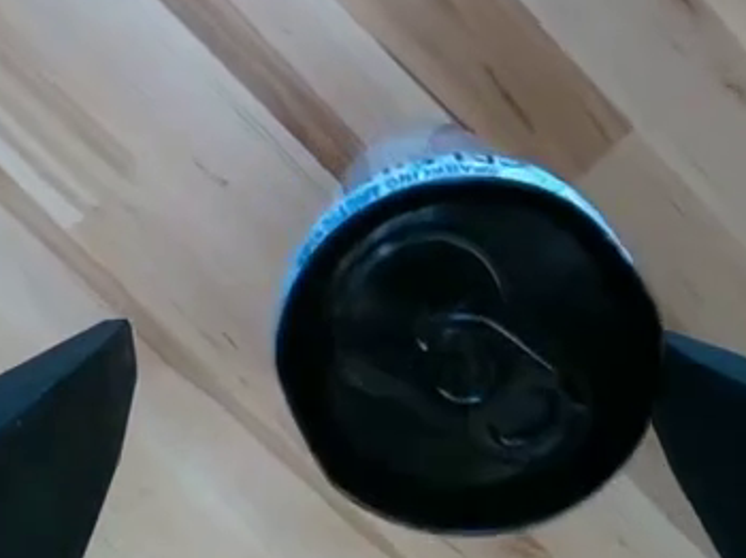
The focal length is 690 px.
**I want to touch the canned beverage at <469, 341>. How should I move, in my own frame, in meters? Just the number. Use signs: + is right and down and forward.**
+0.008, -0.006, -0.006

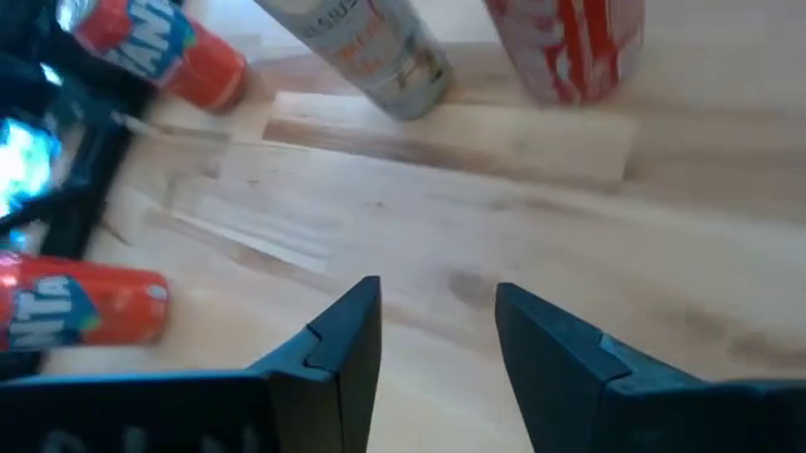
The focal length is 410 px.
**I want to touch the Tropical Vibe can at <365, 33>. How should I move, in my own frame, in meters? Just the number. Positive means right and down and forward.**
-0.033, -0.074, +0.128

